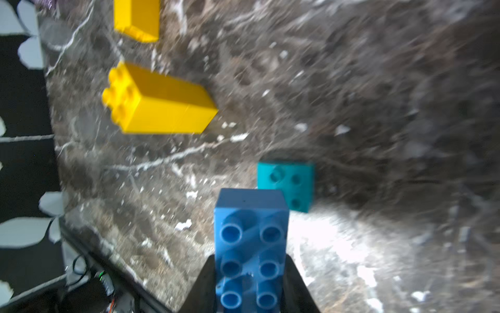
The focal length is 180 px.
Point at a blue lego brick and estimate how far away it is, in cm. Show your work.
Location: (250, 212)
Endpoints: (215, 250), (285, 250)
Apparent size = 285 - 215 = 70 px
Actual size ~ 3.0 cm
Depth = focal length * actual size / apparent size = 180 * 3.0 / 70 = 7.7 cm
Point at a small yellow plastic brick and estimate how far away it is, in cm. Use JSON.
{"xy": [155, 103], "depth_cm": 12.0}
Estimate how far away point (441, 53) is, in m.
0.096
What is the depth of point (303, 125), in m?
0.137
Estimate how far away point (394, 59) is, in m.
0.106
